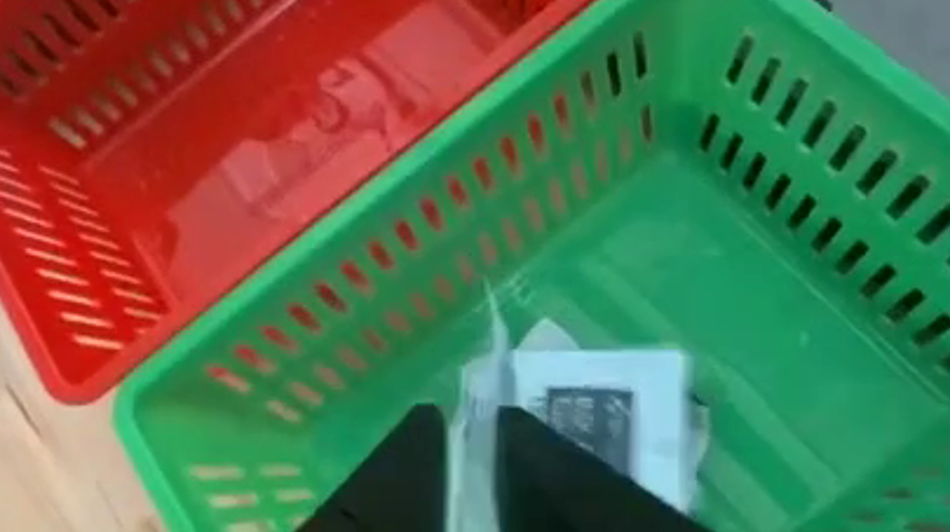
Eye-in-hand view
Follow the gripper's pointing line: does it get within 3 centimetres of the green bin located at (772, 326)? no
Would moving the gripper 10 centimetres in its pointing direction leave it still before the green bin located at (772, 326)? no
